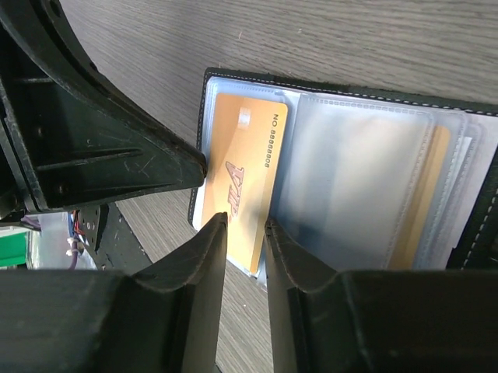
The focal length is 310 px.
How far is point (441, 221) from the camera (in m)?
0.098
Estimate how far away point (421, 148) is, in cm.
9.8
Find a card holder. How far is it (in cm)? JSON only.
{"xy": [450, 114], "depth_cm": 9.2}
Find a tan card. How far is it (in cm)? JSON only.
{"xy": [405, 249], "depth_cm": 10.4}
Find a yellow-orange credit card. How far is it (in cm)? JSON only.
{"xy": [247, 124], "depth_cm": 15.3}
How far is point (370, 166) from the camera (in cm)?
11.1
